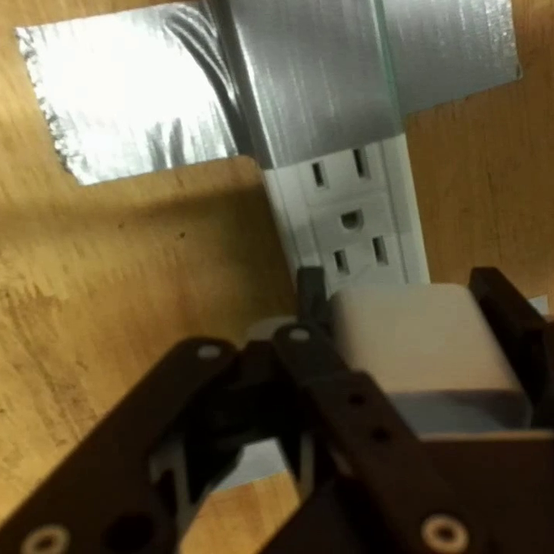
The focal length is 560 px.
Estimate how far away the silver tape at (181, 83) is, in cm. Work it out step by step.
Physical span ~ 15.6 cm
Opposite edges: (39, 102), (516, 58)
Span in the image = sqrt((516 - 39)**2 + (102 - 58)**2) = 479 px
Depth = focal length * physical span / span in the image = 560 * 15.6 / 479 = 18.2 cm
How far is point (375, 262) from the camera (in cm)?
18.3
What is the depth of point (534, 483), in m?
0.085
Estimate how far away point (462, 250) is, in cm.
21.8
